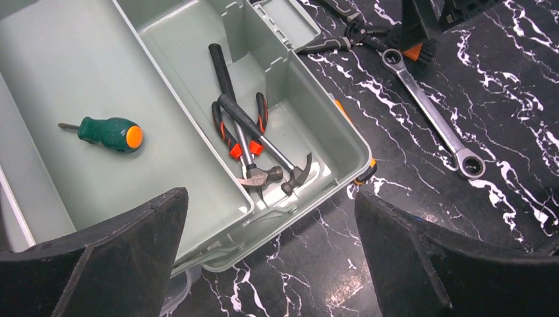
* **nearer item, point (57, 54) vs the toolbox at (164, 79):** the toolbox at (164, 79)
* **d_depth(the green screwdriver at (105, 133), point (416, 240)):** 18.7 cm
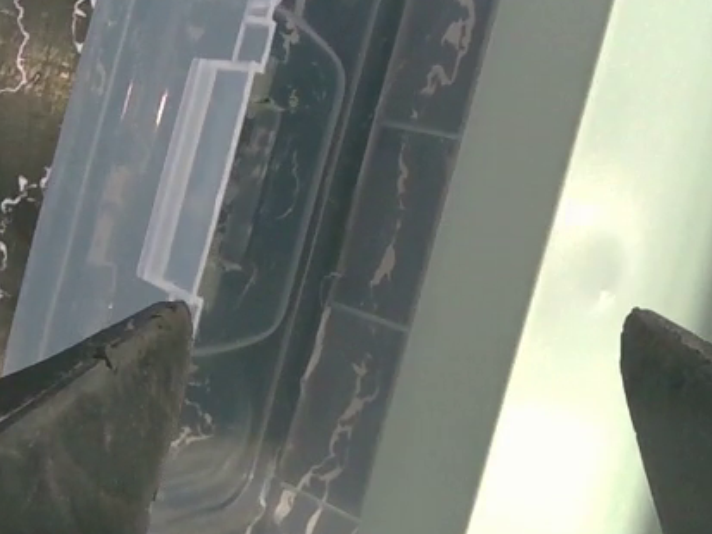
* **nearer item, point (362, 266) vs point (459, 462):** point (459, 462)
* **d_depth(point (364, 271), point (537, 176)):** 26.9 cm
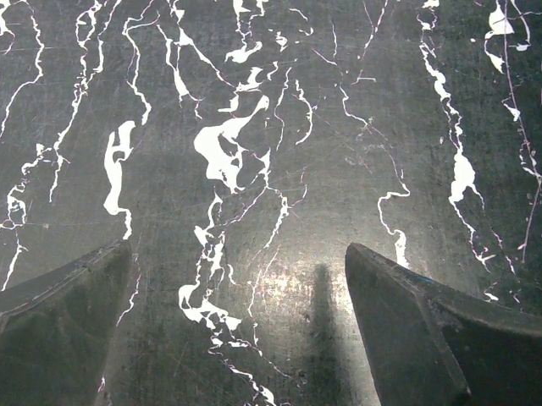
* **d_depth(point (439, 85), point (223, 193)):** 3.1 cm
